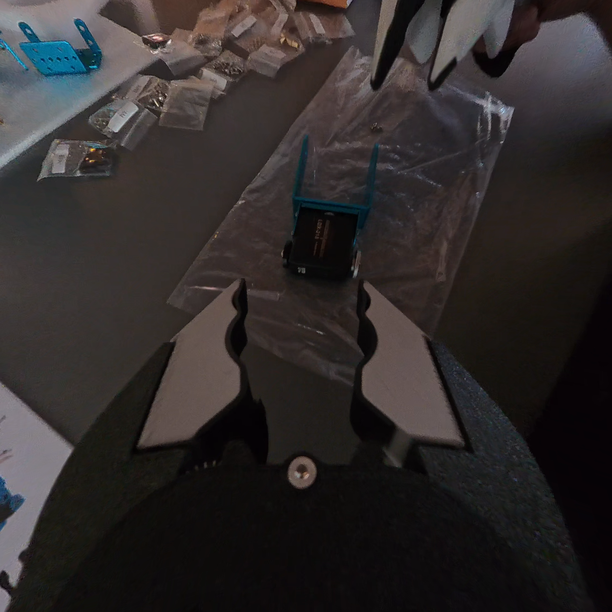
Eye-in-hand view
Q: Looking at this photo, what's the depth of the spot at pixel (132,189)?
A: approximately 21.2 centimetres
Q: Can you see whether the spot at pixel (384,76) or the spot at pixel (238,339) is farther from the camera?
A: the spot at pixel (384,76)
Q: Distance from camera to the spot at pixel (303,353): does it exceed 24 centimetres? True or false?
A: false
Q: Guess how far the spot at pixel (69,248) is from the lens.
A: approximately 19.4 centimetres
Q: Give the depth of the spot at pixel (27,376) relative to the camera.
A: approximately 16.5 centimetres
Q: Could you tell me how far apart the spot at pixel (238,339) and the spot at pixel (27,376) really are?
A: approximately 16.7 centimetres
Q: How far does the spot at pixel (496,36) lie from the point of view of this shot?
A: approximately 14.9 centimetres
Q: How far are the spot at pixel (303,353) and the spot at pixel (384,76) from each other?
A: approximately 17.9 centimetres
